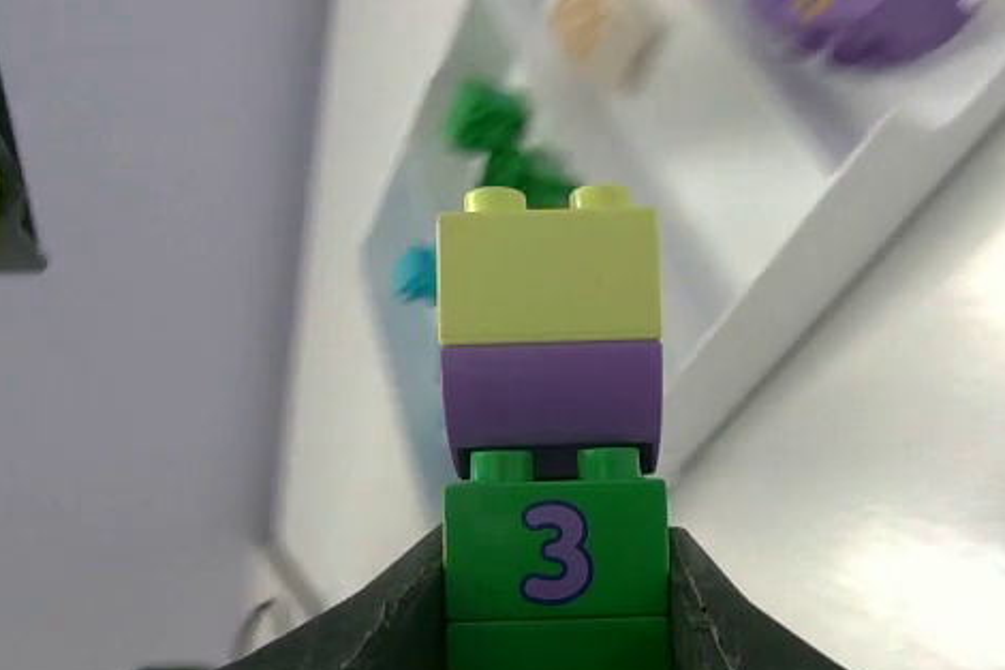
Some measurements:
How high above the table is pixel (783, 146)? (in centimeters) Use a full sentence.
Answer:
Measured up from the table, pixel (783, 146) is at 0.0 centimetres.
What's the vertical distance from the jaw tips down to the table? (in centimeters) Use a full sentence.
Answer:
To bring its tips level with the table, the hand must descend 13.5 centimetres.
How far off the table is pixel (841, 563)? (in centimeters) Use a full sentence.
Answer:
Pixel (841, 563) is 0.0 centimetres above the table.
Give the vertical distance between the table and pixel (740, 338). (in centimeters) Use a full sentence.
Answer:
Relative to the table, the height of pixel (740, 338) is 2.9 centimetres.
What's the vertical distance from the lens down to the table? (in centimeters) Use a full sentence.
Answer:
The lens's height over the table is 21.6 centimetres.
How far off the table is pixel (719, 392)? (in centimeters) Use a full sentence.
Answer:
Pixel (719, 392) is 1.9 centimetres above the table.
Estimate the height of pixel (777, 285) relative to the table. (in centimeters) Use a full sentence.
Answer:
Measured up from the table, pixel (777, 285) is at 3.1 centimetres.
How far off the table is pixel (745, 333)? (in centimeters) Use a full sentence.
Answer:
Measured up from the table, pixel (745, 333) is at 2.8 centimetres.
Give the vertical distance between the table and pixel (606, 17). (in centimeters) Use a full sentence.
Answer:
Relative to the table, the height of pixel (606, 17) is 2.7 centimetres.
